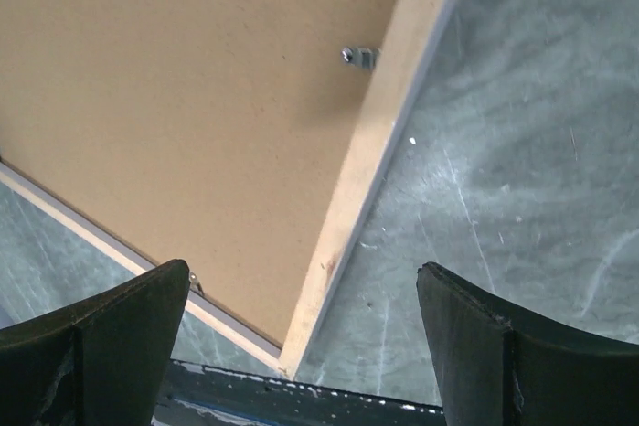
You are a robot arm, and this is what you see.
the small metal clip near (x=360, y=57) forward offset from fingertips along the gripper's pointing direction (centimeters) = 8
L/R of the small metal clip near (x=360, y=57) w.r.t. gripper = right
